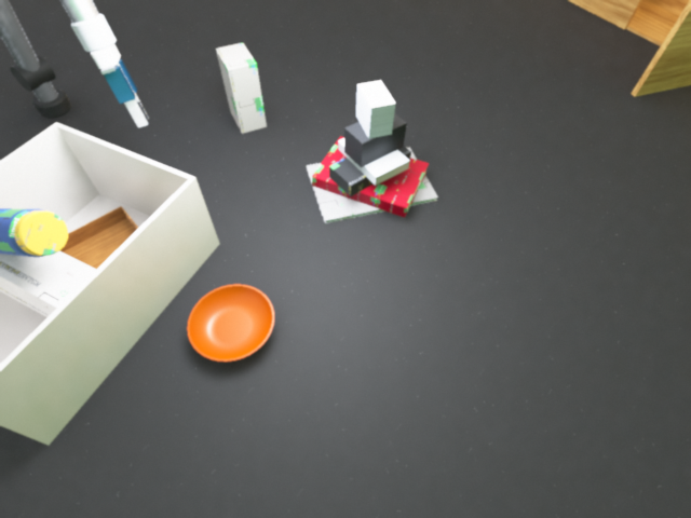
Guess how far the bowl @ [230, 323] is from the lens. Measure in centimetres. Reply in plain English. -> Depth: 70.3 centimetres.
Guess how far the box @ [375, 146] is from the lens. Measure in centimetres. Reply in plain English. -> Depth: 77.9 centimetres.
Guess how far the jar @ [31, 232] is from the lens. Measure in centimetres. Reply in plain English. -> Depth: 55.2 centimetres.
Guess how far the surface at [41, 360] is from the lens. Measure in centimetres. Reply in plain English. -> Depth: 52.7 centimetres.
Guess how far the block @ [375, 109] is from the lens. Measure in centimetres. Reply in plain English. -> Depth: 71.3 centimetres.
